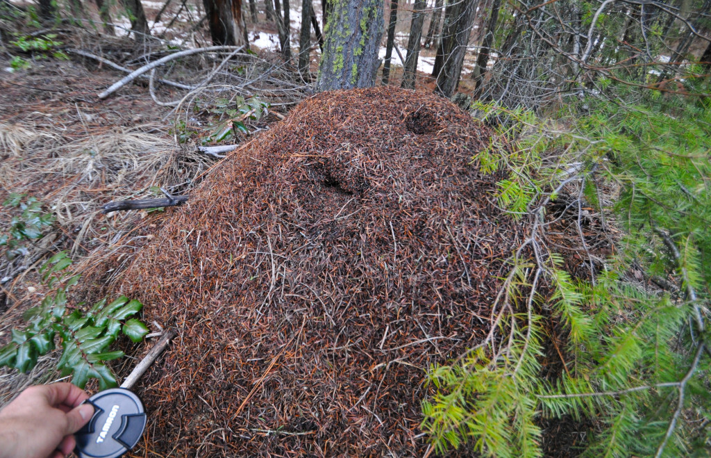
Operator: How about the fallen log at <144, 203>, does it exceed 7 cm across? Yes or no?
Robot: no
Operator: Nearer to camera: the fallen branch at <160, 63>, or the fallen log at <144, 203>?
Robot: It's the fallen log.
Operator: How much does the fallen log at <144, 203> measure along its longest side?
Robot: 33.3 cm, roughly.
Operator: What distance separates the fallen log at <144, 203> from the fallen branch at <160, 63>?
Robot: Roughly 146.0 cm.
